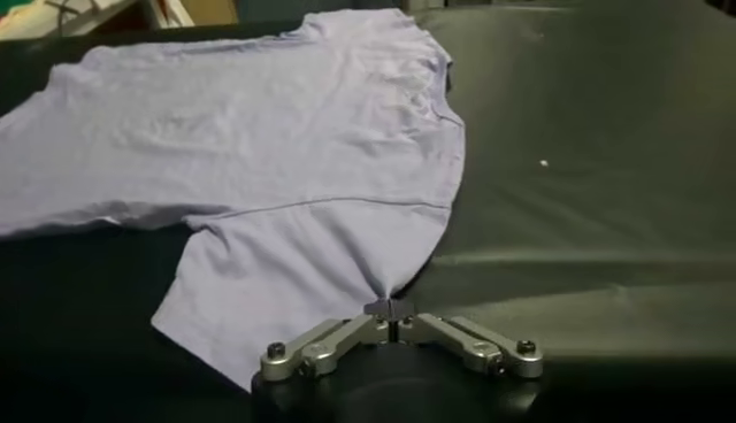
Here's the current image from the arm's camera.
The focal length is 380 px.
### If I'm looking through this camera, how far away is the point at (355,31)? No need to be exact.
56 cm

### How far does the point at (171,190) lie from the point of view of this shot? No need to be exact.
34 cm

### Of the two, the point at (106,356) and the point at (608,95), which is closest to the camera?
The point at (106,356)

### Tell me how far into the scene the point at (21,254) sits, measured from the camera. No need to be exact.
32 cm

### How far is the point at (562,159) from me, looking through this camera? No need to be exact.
35 cm

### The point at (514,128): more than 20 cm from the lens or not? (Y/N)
Y

